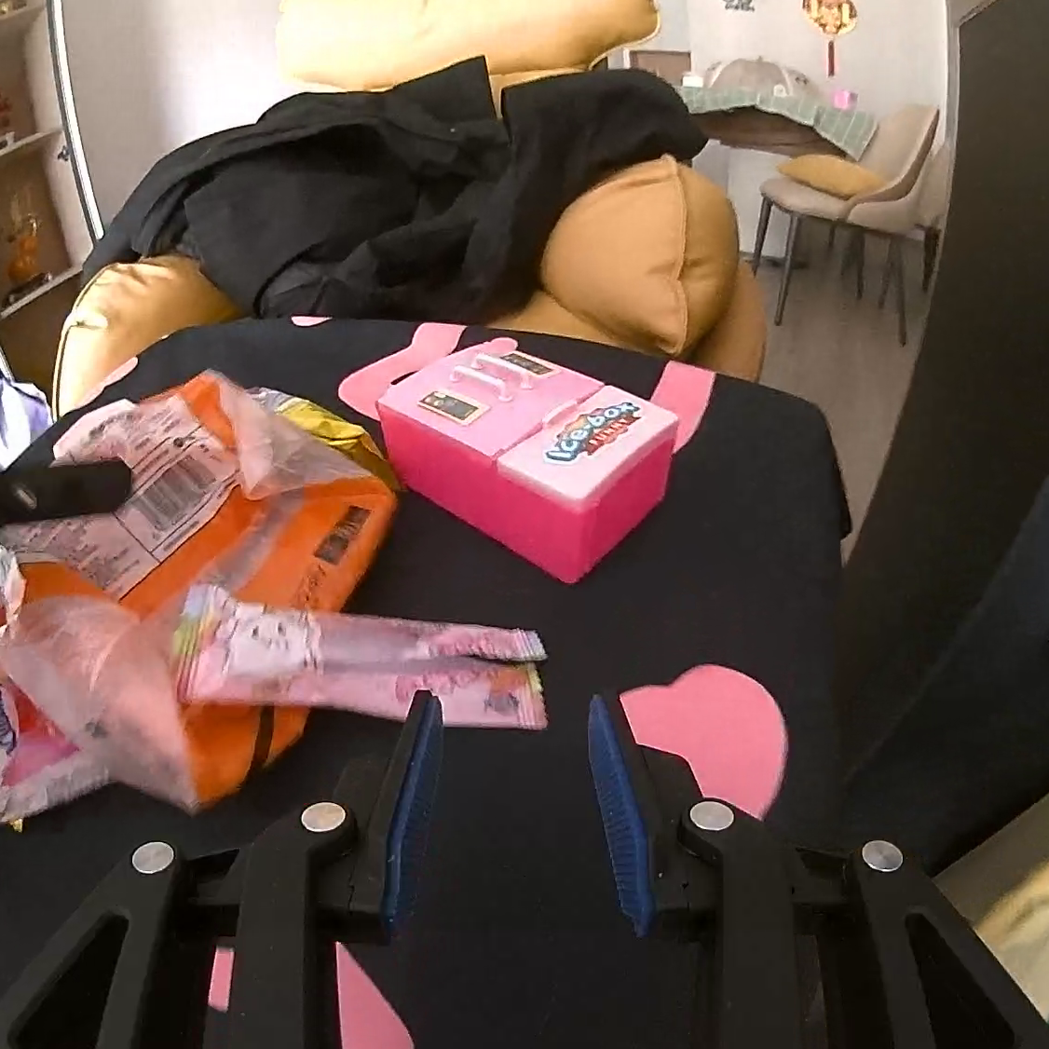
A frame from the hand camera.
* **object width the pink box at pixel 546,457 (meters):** 0.080
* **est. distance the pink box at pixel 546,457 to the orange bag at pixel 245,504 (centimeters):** 11.5
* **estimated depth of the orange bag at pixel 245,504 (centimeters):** 20.2
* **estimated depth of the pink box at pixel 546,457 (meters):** 0.206
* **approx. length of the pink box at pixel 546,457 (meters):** 0.118
